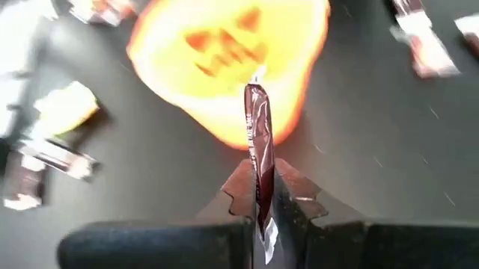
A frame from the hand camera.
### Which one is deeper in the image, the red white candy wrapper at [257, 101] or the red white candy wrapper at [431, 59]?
the red white candy wrapper at [431, 59]

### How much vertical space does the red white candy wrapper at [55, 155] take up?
0.6 in

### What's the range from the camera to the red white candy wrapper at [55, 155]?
11.8 in

